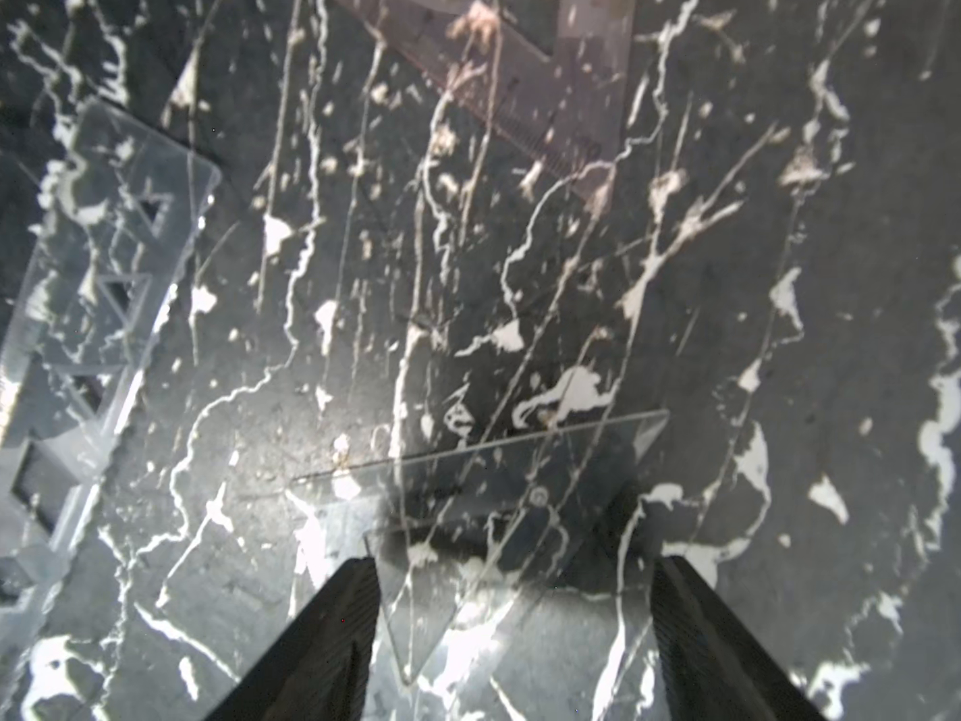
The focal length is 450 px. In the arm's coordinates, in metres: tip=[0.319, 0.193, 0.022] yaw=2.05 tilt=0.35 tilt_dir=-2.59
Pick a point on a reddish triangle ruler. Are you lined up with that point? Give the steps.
Reddish triangle ruler: at (518, 52)
Where the gripper would land: (539, 549)
Offset right in the picture ≈ -0.005 m
Offset up in the picture ≈ 0.102 m
Picture right, in the arm's axes = (cos(yaw), sin(yaw)) = (cos(2.05), sin(2.05)) = (-0.461, 0.887)
Picture up, in the arm's axes = (-sin(yaw), cos(yaw)) = (-0.887, -0.461)
Move = offset right × picture right + offset up × picture up = -0.005 × (-0.461, 0.887) + 0.102 × (-0.887, -0.461) = (-0.088, -0.051) m
Target = tip + move = (0.319, 0.193) + (-0.088, -0.051) = (0.231, 0.142) m
Length of the move = √((-0.088)² + (-0.051)²) = 0.102 m
Lined up (within 0.02 m)? 0.102 ≥ 0.02, so no
